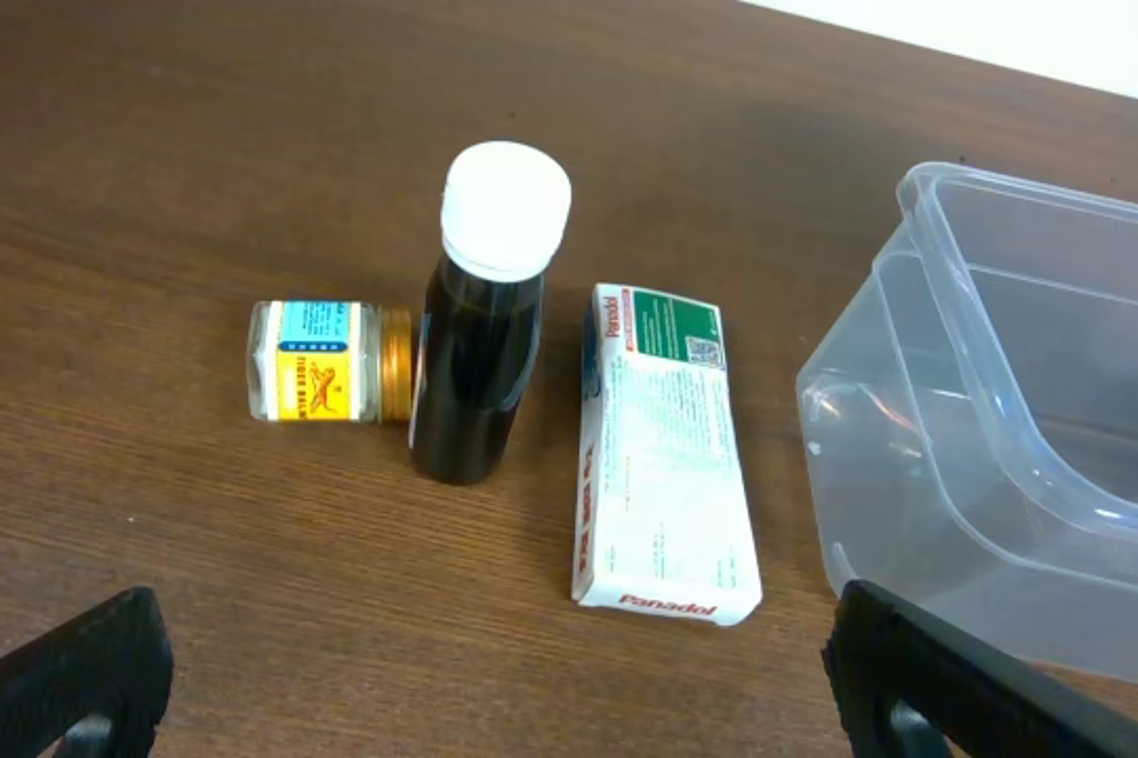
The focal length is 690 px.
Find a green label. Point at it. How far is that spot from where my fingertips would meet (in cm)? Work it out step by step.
Where the fingertips would meet: pixel (498, 622), depth ≈ 9.5 cm
Green label: pixel (679, 335), depth ≈ 25.6 cm
Ahead = object depth - fingertip depth = 25.6 - 9.5 = 16.1 cm
Right of the fingertips ≈ 6.6 cm
Down from the fingertips ≈ -5.0 cm
Straight-line distance = sqrt(ahead^2 + right^2 + down^2) = sqrt(16.1^2 + 6.6^2 + (-5.0)^2) = 18.1 cm
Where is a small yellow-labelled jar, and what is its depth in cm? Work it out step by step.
Location: (327, 346)
Edge pixels: (328, 302), (328, 420)
Span in pixels = 420 - 302 = 118 px
Physical span ≈ 3.8 cm
Depth = focal length * physical span / span in pixels = 690 * 3.8 / 118 = 22.2 cm
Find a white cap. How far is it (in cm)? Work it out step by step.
Location: (506, 196)
Edge pixels: (493, 281), (516, 144)
Span in pixels = sqrt((516 - 493)^2 + (281 - 144)^2) = 139 px
Physical span ≈ 3.4 cm
Depth = focal length * physical span / span in pixels = 690 * 3.4 / 139 = 16.9 cm
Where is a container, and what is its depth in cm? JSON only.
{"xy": [989, 388], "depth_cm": 17.2}
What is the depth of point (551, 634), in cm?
21.0
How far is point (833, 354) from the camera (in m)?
0.270
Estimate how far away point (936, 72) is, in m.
0.521
